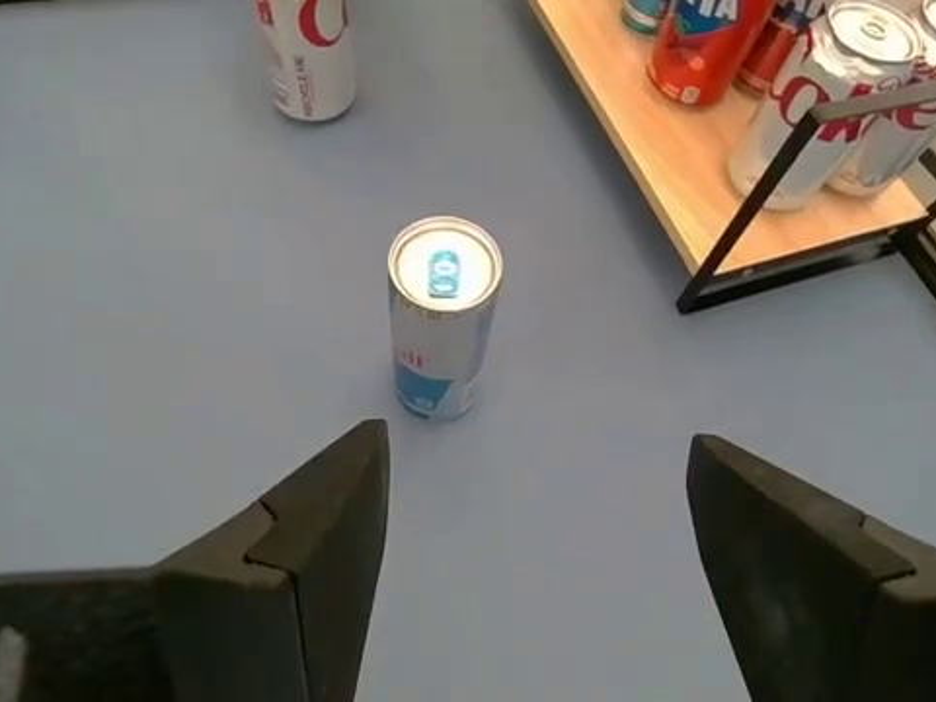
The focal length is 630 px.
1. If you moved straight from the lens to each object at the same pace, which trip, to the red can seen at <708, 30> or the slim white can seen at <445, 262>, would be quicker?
The slim white can
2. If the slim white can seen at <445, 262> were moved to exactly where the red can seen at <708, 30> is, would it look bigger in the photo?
No
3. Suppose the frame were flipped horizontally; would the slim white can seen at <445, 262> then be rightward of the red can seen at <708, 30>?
Yes
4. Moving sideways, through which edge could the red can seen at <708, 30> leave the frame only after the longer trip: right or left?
Left
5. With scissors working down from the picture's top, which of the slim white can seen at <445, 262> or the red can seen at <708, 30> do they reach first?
The red can
